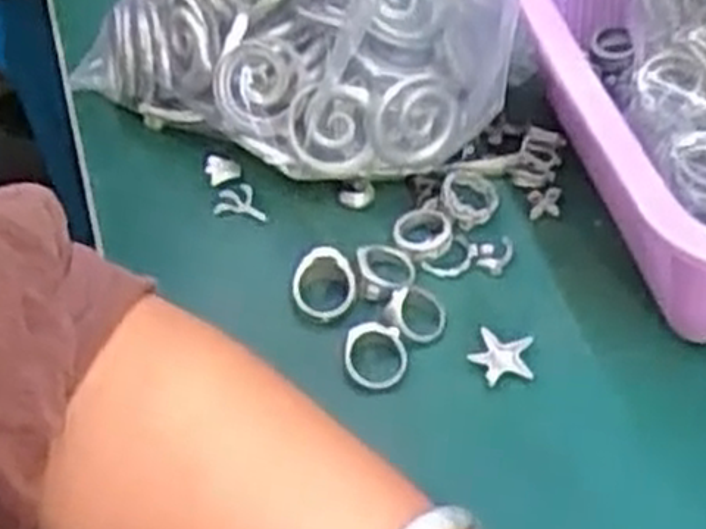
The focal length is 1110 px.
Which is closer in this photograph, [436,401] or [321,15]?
[436,401]

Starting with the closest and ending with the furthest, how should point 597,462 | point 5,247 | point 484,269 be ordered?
point 5,247, point 597,462, point 484,269

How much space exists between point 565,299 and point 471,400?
61 mm

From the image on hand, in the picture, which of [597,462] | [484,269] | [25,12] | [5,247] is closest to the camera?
[5,247]

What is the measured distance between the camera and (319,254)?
16.77 inches

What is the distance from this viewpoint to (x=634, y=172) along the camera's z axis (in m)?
0.366

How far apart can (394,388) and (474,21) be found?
0.146 metres

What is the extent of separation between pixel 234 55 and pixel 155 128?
0.187 feet

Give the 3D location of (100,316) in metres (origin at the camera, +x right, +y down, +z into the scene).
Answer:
(-0.073, 0.015, 0.326)

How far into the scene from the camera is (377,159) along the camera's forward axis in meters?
0.453

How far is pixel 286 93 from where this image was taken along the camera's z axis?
0.457 m

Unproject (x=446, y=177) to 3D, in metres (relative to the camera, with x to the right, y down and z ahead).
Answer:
(0.039, -0.036, 0.463)

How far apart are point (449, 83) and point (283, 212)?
0.279ft

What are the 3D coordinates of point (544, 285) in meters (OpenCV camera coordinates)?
(0.076, 0.008, 0.438)

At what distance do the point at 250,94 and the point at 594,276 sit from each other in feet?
0.512

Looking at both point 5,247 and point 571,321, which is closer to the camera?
point 5,247

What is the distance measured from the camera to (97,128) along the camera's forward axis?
0.509 m

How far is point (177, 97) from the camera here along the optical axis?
18.51 inches

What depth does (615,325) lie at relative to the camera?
427 millimetres

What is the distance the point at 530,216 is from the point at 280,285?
0.357 ft

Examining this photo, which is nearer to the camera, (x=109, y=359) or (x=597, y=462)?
(x=109, y=359)

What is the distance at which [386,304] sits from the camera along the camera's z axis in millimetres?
422

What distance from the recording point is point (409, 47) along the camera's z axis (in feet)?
1.461
